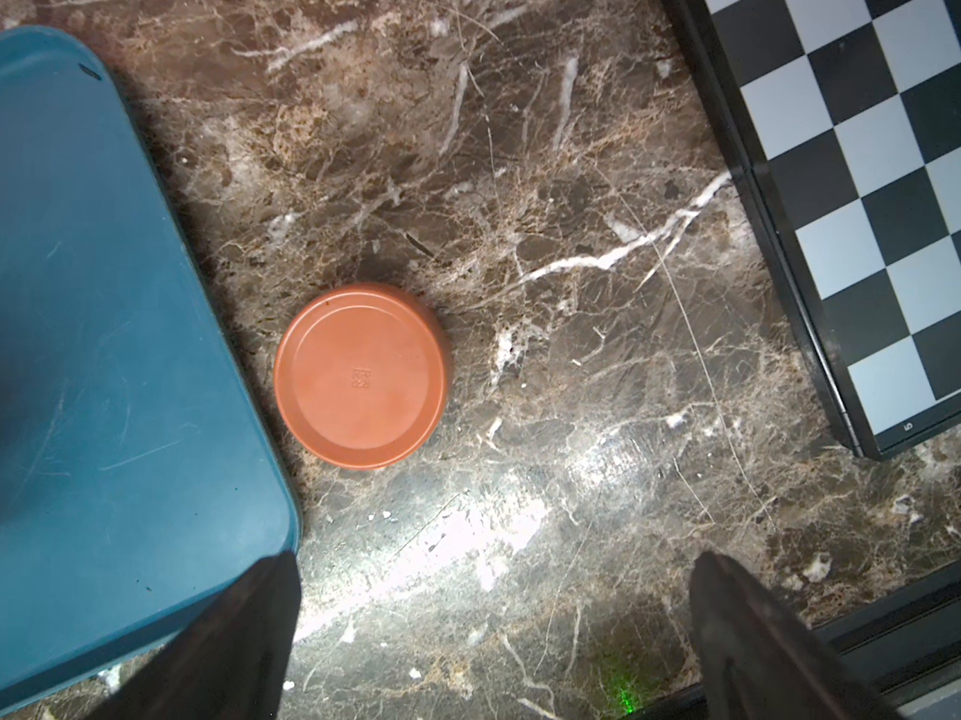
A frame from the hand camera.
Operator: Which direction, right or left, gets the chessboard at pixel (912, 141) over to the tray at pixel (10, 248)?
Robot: Left.
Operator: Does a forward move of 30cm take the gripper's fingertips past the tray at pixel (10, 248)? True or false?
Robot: True.
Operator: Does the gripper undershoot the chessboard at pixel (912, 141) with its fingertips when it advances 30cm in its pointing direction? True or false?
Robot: False.
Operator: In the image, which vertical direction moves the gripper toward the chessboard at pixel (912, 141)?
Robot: Up.
